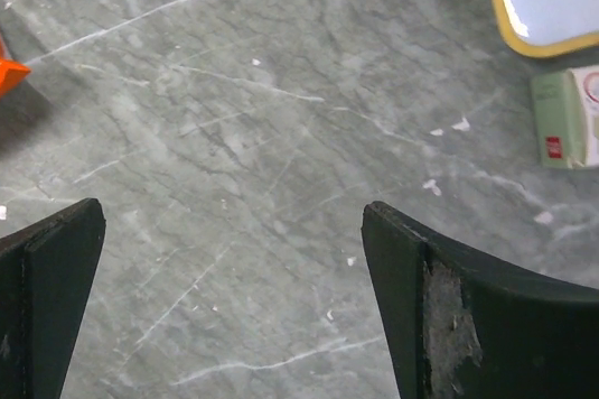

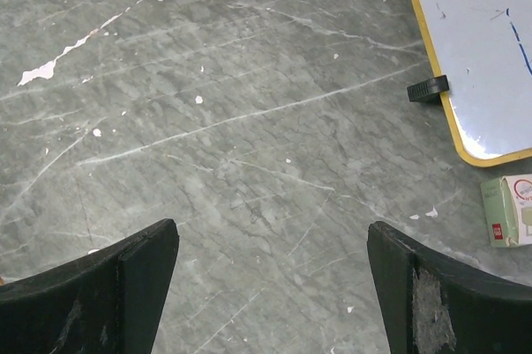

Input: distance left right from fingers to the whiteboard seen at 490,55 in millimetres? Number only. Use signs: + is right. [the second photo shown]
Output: +163
